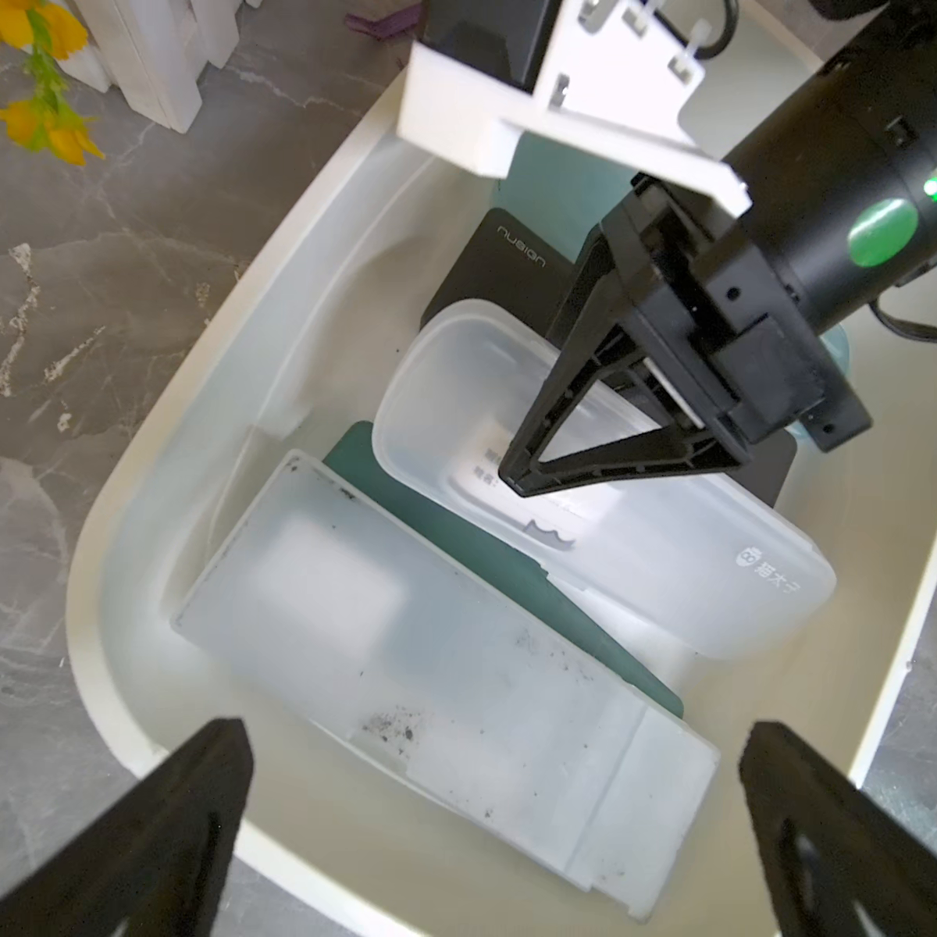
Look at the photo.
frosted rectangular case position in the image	[422, 672]
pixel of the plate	not in frame
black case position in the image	[487, 268]
